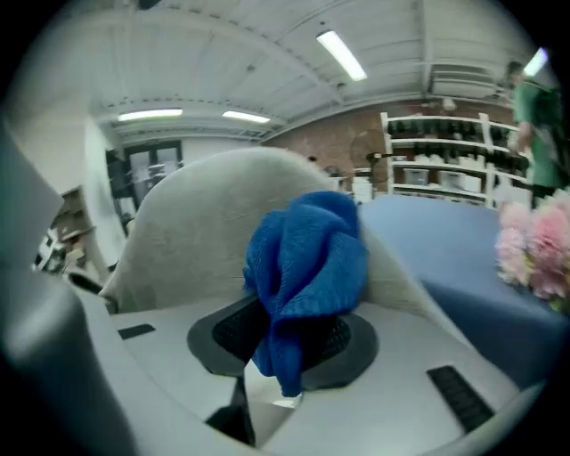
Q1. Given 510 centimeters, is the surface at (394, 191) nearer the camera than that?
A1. Yep

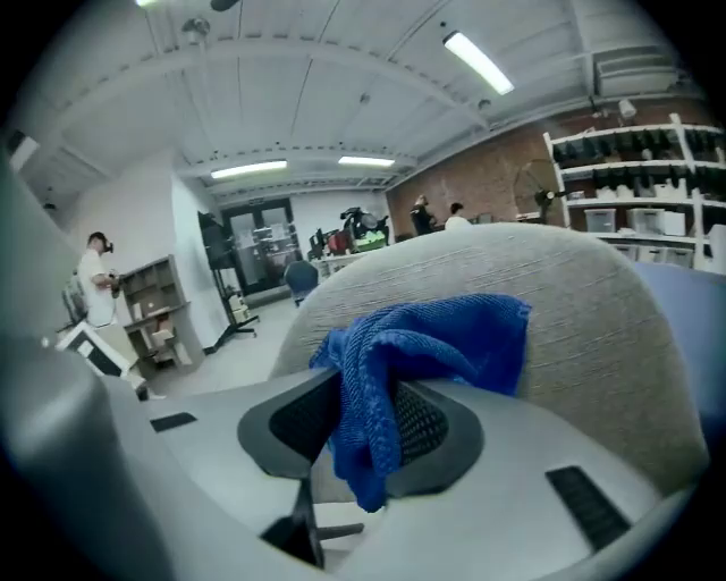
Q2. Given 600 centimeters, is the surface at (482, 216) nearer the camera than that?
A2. Yep

